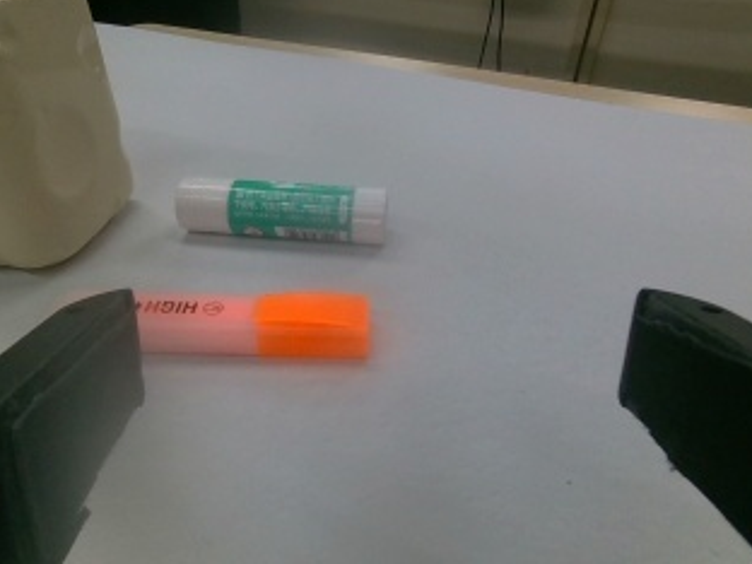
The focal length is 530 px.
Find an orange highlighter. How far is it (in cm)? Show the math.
Location: (285, 324)
Edge pixels: (253, 297), (253, 353)
Apparent size = 353 − 297 = 56 px
True size ≈ 2.0 cm
Depth = focal length × true size ÷ apparent size = 530 × 2.0 ÷ 56 = 18.9 cm
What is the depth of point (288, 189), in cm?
23.5
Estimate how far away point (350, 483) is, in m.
0.15
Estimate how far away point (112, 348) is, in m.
0.08
